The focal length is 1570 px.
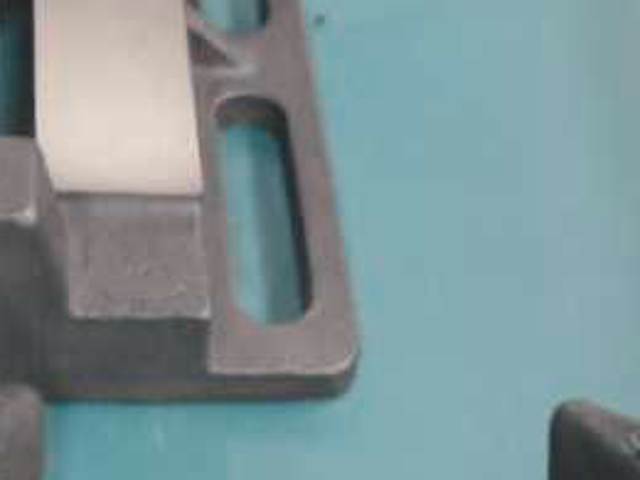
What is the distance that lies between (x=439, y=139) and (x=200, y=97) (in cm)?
5.9

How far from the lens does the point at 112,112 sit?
1.070 ft

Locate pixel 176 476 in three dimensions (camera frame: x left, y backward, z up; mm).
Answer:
(28, -301, -46)

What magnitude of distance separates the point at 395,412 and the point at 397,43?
0.386ft

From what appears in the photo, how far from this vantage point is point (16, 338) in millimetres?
291

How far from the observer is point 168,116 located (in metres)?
0.328

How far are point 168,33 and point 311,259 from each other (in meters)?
0.060

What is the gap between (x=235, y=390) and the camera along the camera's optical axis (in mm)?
312

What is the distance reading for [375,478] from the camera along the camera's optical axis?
12.13 inches

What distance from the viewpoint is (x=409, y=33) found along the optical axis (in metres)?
0.405

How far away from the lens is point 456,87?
0.394 meters

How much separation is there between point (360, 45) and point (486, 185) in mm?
54

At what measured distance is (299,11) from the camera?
39.2 cm

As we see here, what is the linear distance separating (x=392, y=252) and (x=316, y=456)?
6.0 centimetres

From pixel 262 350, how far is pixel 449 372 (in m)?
0.043

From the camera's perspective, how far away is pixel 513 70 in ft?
1.319

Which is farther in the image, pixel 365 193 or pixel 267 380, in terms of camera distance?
pixel 365 193

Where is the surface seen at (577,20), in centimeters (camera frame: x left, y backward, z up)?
(-6.8, -42.1, 5.8)

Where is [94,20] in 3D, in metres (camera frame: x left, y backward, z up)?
(0.049, -0.345, 0.048)

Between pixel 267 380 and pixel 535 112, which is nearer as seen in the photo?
pixel 267 380
